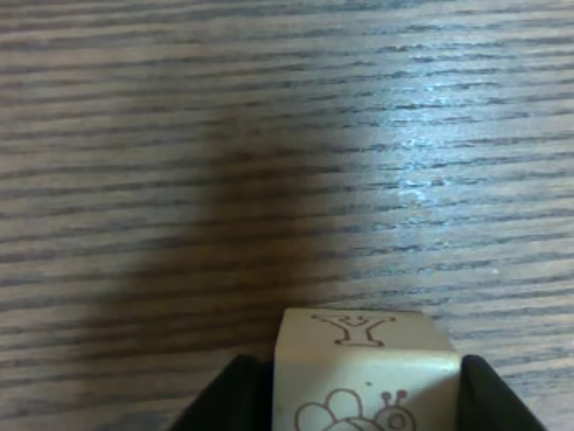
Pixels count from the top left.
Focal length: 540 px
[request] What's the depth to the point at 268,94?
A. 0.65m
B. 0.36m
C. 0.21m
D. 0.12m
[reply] D
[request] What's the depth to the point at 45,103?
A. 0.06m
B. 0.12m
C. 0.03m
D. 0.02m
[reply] B
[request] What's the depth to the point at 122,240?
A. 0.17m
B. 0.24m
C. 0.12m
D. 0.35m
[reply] C
